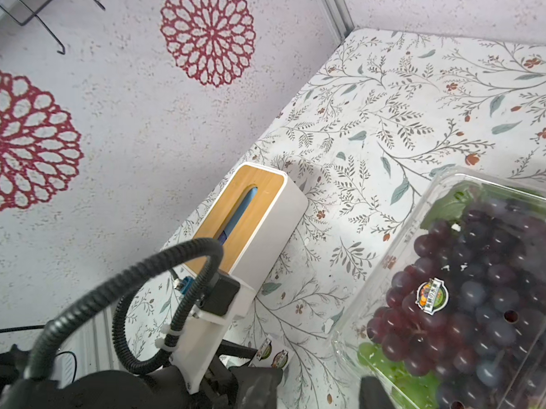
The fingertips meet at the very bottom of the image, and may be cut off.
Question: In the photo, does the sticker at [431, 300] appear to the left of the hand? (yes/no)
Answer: no

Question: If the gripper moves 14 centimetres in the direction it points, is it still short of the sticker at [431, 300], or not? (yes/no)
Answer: no

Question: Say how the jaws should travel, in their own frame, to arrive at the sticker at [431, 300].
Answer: right: 8.0 centimetres, then down: 5.6 centimetres, then forward: 11.0 centimetres

